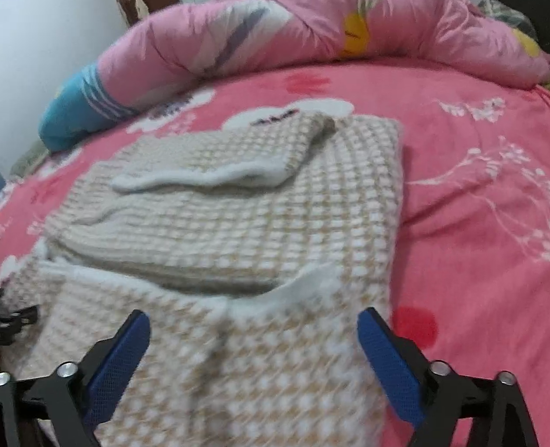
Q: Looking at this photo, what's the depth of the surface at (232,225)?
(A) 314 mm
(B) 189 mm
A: (B) 189 mm
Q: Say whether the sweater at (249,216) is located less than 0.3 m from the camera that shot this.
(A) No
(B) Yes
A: (B) Yes
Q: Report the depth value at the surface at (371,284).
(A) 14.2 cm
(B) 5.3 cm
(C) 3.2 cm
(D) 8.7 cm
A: (A) 14.2 cm
